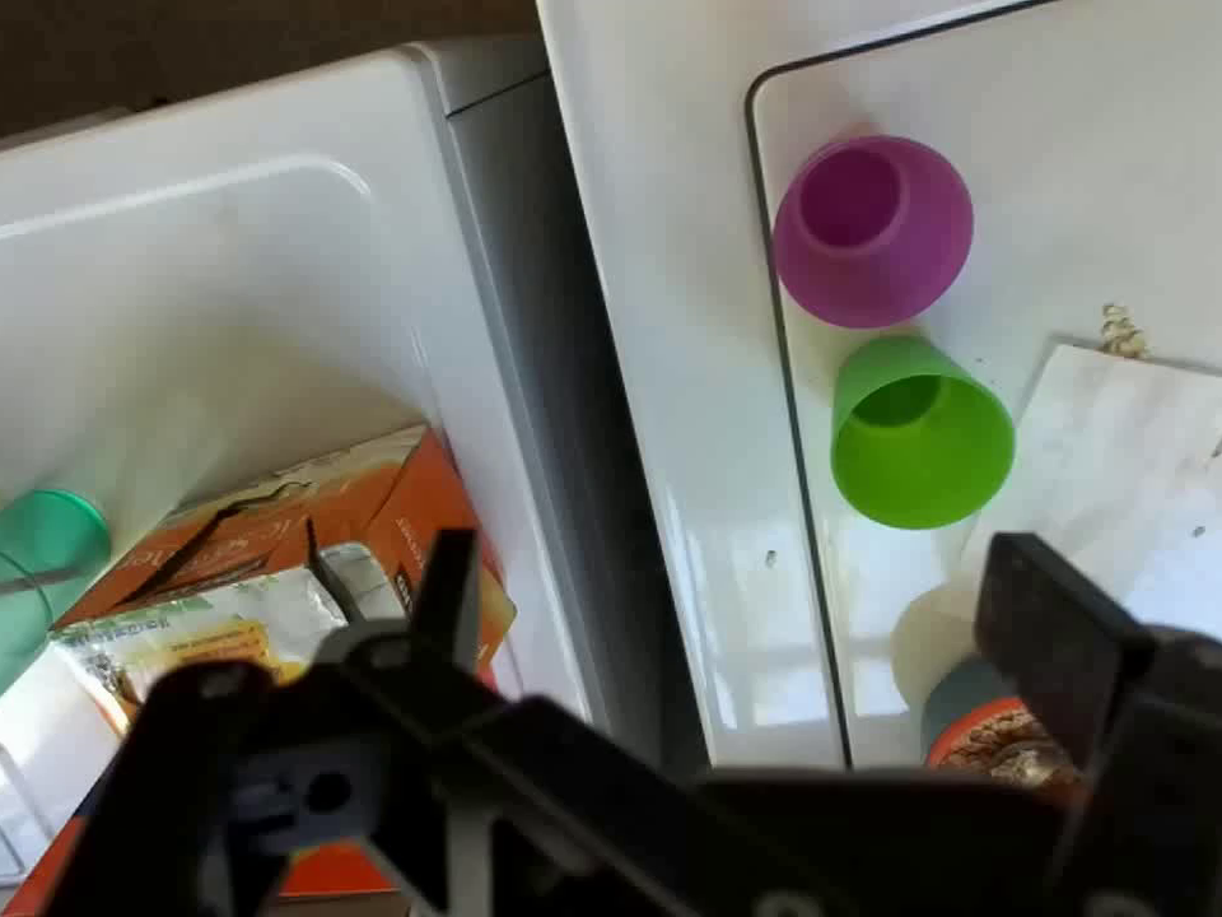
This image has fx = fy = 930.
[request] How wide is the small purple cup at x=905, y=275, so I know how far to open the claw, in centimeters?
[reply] That'd be about 8.7 centimeters.
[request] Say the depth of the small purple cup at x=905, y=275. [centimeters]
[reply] 41.0 centimeters or so.
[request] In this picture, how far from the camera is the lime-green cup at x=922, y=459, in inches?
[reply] 17.8 inches, roughly.
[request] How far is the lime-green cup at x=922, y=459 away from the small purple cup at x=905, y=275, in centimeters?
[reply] Best guess: 9.4 centimeters.
